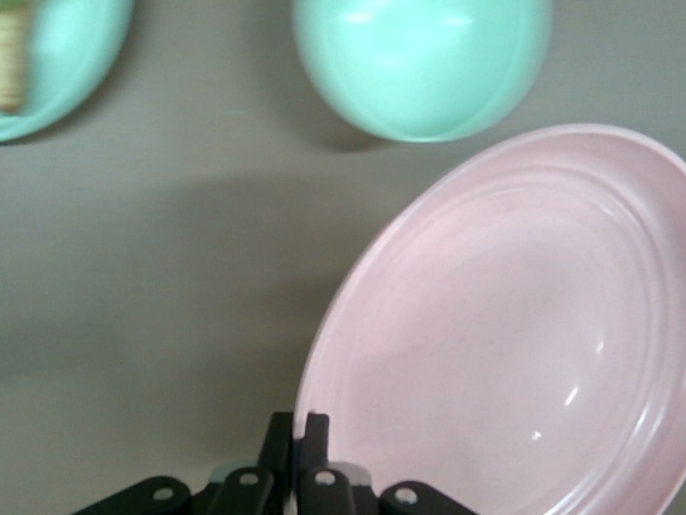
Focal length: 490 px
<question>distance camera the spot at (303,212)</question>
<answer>34 centimetres</answer>
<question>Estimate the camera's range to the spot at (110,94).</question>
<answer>30 centimetres</answer>
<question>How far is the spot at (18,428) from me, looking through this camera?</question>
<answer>32 centimetres</answer>
